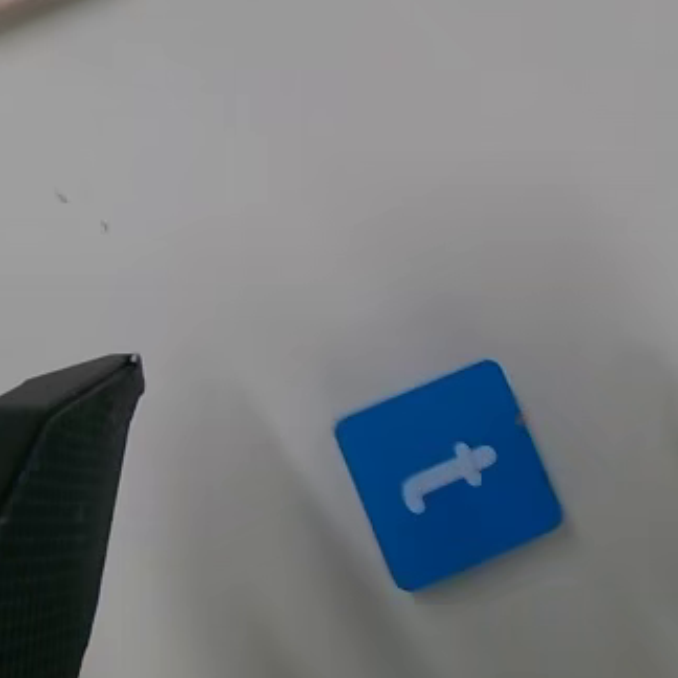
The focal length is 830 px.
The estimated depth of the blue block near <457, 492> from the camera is 12 centimeters.
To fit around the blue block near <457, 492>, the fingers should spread 3 centimeters.
